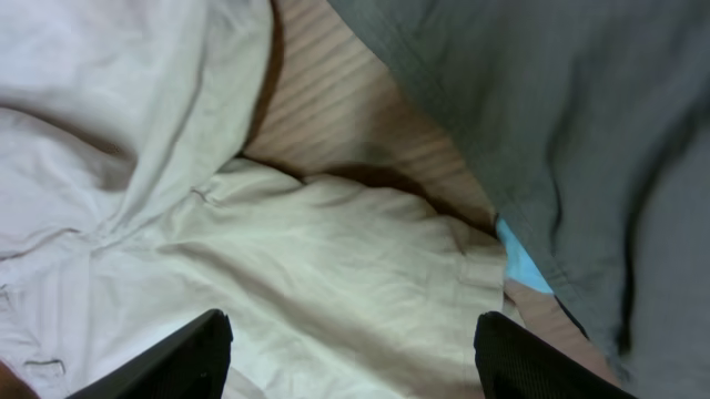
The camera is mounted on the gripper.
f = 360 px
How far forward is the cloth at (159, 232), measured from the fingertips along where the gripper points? approx. 7.3 in
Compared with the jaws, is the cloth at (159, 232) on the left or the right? left
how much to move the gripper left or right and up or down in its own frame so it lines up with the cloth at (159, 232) 6.3 in to the left, then 3.1 in down
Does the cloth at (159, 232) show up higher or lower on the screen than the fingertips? higher
